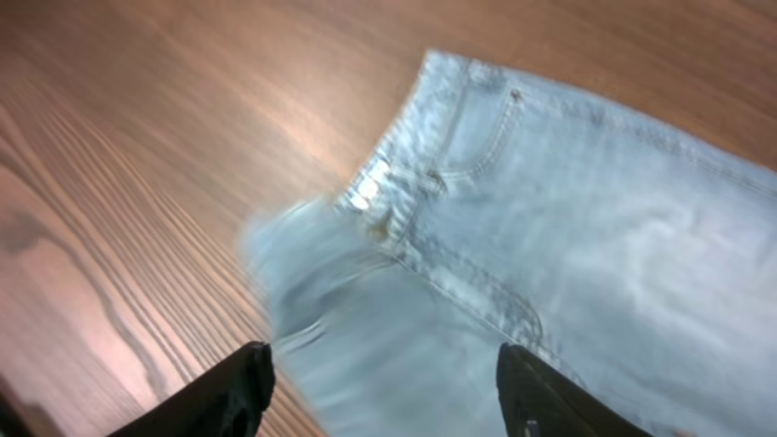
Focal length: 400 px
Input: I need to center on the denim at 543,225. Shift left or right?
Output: In this image, the denim at 543,225 sits on the gripper's right.
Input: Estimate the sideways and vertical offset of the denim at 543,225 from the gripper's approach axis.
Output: The in-plane displacement from the gripper axis to the denim at 543,225 amounts to 5.5 in to the right and 3.2 in down.
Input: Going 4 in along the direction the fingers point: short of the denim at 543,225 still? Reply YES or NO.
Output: YES
